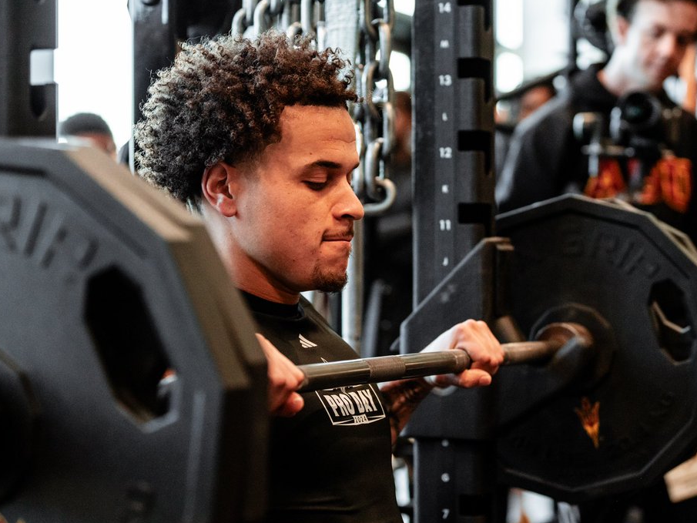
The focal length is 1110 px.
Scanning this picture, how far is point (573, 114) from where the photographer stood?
254 centimetres

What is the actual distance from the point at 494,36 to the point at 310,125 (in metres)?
0.63

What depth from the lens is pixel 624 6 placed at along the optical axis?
261 cm

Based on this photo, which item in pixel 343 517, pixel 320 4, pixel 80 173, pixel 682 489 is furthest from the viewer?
pixel 682 489

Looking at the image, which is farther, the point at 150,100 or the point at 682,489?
the point at 682,489

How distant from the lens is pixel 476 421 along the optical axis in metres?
1.69

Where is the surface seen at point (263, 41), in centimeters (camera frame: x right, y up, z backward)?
(-10, 26, -129)

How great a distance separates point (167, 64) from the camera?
1.44 meters

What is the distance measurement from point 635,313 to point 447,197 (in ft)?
1.19

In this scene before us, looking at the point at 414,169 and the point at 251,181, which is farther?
the point at 414,169

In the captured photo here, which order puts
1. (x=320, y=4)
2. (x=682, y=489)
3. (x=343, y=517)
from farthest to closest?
(x=682, y=489) → (x=320, y=4) → (x=343, y=517)

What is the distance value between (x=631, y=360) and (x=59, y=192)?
131 cm

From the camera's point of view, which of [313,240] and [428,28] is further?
[428,28]

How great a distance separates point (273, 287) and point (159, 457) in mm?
609

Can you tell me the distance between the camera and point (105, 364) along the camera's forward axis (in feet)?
2.25

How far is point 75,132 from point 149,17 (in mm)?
1274

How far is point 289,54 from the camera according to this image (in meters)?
1.28

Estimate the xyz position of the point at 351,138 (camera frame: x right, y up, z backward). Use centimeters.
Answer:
(0, 14, -126)

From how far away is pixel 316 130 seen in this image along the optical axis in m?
1.23

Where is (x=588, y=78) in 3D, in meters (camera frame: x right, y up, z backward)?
(0.57, 0.44, -2.65)

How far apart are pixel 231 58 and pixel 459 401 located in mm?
691

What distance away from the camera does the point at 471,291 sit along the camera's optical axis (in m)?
1.65

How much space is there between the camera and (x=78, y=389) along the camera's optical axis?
0.69 metres
